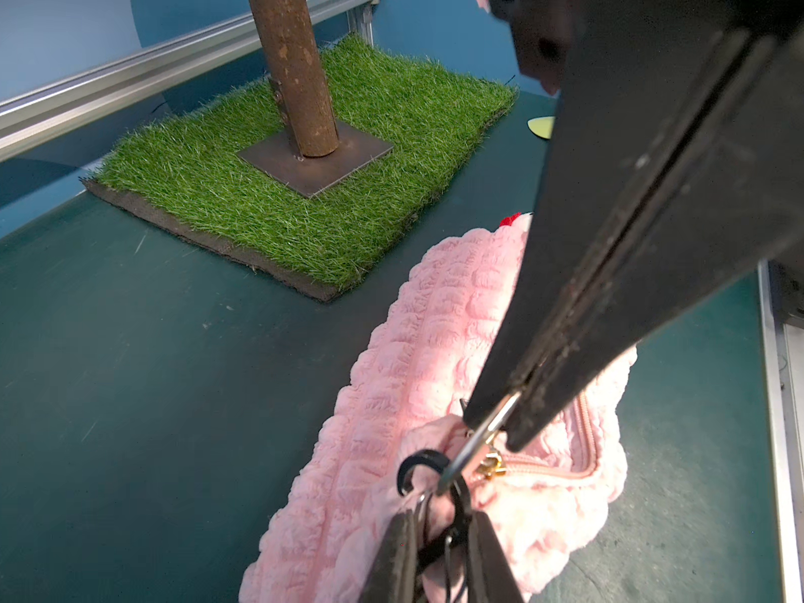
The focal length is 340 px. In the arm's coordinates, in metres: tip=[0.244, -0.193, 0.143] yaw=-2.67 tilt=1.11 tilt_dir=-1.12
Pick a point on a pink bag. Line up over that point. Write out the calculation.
Pink bag: pixel (416, 369)
Going straight down, the gripper lands at: (440, 550)
Gap right in the picture: about -0.014 m
Gap up in the picture: about 0.067 m
Picture right, in the arm's axes = (cos(yaw), sin(yaw)) = (cos(-2.67), sin(-2.67)) = (-0.891, -0.454)
Picture up, in the arm's axes = (-sin(yaw), cos(yaw)) = (0.454, -0.891)
Move = gap right * picture right + gap up * picture up = -0.014 * (-0.891, -0.454) + 0.067 * (0.454, -0.891) = (0.043, -0.053) m
Goal = tip + move = (0.244, -0.193) + (0.043, -0.053) = (0.287, -0.246) m
Distance to move = sqrt(0.043^2 + (-0.053)^2) = 0.068 m
Already lined up (within 0.02 m)? 0.068 >= 0.02, so no
